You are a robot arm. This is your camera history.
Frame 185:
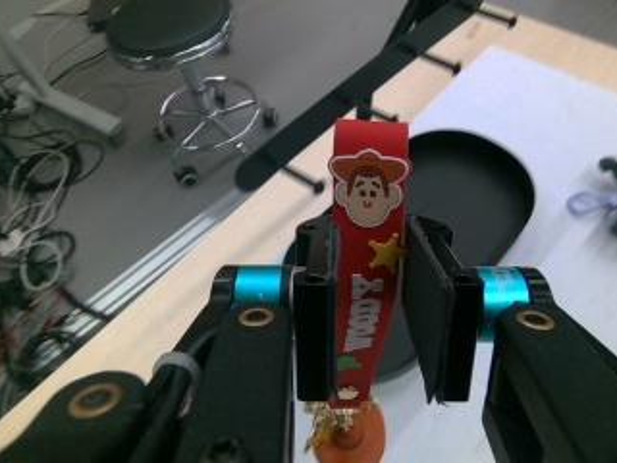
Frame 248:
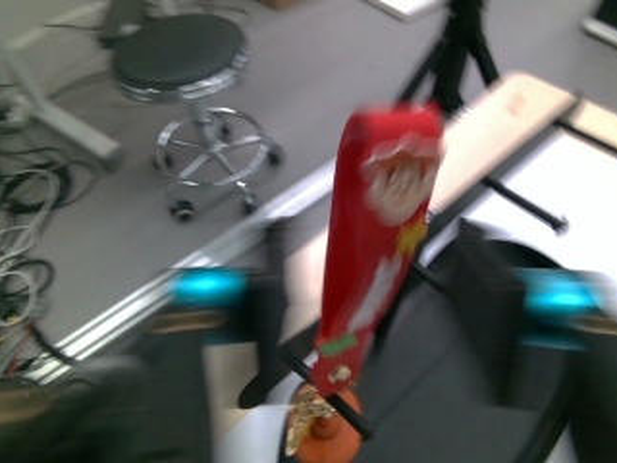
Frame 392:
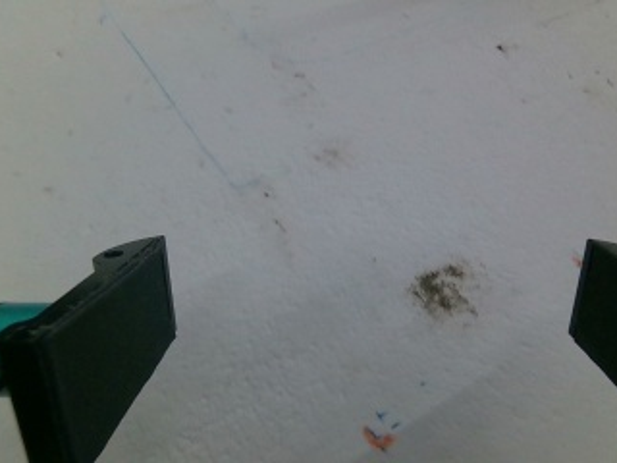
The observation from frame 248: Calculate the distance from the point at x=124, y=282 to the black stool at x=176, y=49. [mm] about 599 mm
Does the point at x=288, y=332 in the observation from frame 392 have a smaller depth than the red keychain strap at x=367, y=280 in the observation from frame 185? no
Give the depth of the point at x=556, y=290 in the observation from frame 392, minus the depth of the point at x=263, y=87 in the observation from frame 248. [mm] -1420 mm
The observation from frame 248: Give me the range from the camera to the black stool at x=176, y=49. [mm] about 1002 mm
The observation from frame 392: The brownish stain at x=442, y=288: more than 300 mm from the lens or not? no
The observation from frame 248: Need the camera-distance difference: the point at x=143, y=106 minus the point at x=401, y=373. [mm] about 1192 mm
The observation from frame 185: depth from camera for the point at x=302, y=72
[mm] about 1544 mm
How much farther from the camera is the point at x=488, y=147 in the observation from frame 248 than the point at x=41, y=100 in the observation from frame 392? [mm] 313 mm
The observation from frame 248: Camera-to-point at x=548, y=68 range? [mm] about 1569 mm
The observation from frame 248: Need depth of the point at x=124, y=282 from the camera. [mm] about 1105 mm
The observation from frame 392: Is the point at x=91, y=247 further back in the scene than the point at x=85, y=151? no
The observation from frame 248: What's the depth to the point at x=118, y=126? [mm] about 1464 mm
